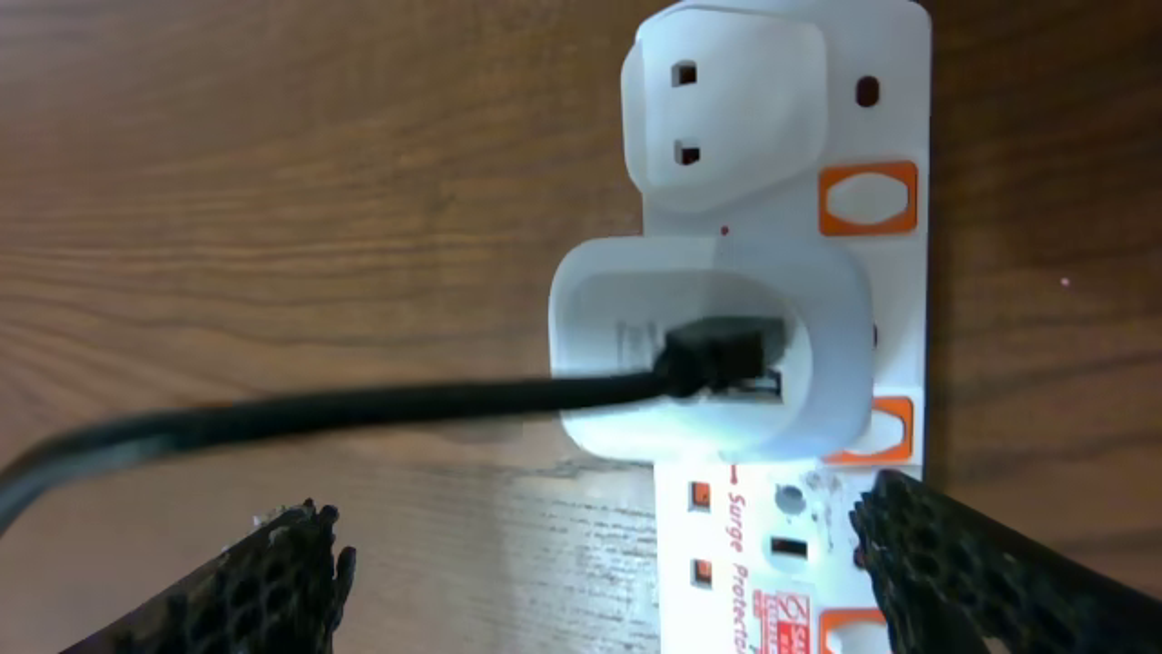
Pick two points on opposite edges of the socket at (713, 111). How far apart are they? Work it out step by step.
Real size: about 4.7 cm
Endpoints: (623, 111), (827, 111)
Apparent size = 827 - 623 = 204 px
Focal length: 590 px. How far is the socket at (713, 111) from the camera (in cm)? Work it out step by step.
Distance = focal length * real size / apparent size = 590 * 4.7 / 204 = 13.6 cm
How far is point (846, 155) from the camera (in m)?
0.132
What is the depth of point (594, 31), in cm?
17.8
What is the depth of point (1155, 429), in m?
0.137
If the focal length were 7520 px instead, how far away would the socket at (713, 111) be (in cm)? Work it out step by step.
Distance = focal length * real size / apparent size = 7520 * 4.7 / 204 = 173.3 cm
